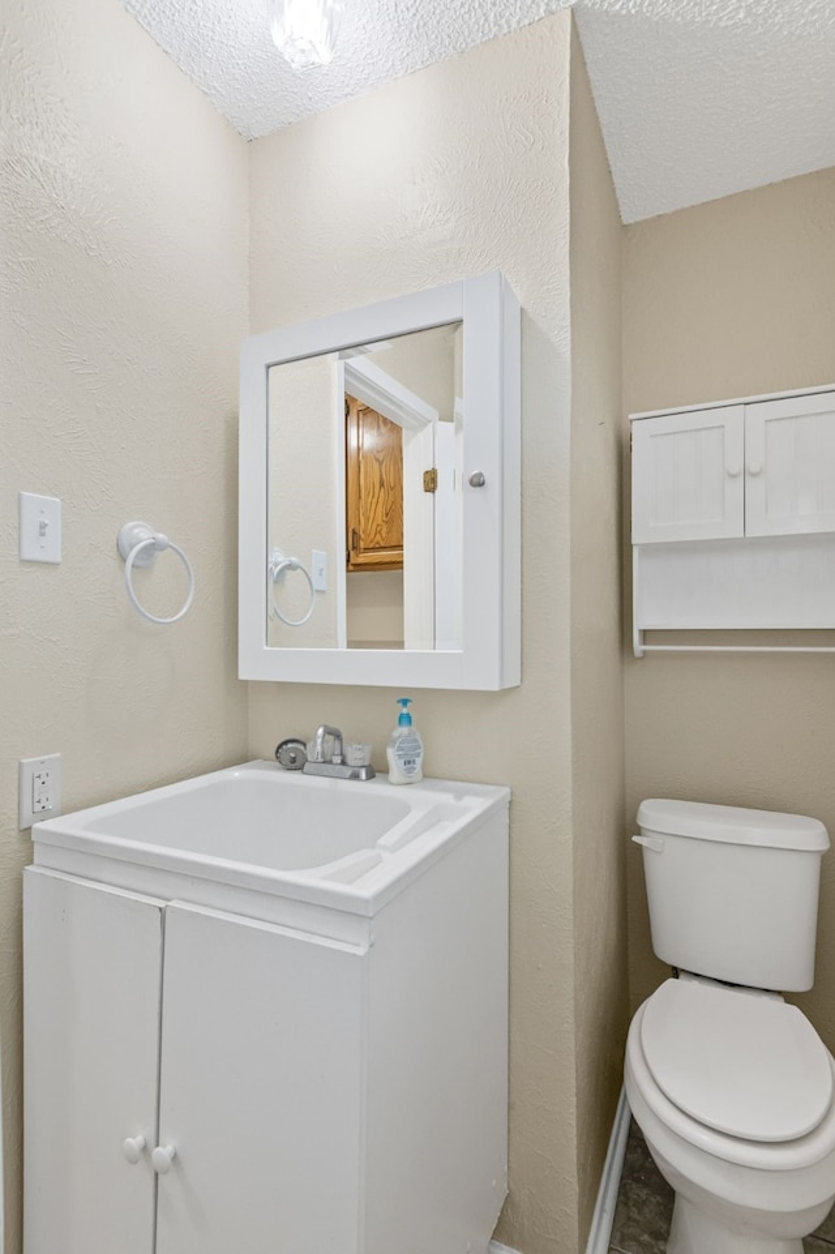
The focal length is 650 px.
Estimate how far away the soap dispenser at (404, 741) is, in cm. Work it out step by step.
Endpoints: (404, 697), (404, 785)
True size: about 17.9 cm
Size in the image = 785 - 697 = 88 px
Distance = focal length * true size / size in the image = 650 * 17.9 / 88 = 132.2 cm
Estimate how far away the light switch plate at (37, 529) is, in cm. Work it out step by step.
Endpoints: (40, 494), (40, 564)
True size: about 12.0 cm
Size in the image = 564 - 494 = 70 px
Distance = focal length * true size / size in the image = 650 * 12.0 / 70 = 111.4 cm
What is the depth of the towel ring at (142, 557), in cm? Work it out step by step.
Endpoints: (141, 522), (164, 625)
True size: about 21.0 cm
Size in the image = sqrt((164 - 141)^2 + (625 - 522)^2) = 106 px
Distance = focal length * true size / size in the image = 650 * 21.0 / 106 = 128.8 cm
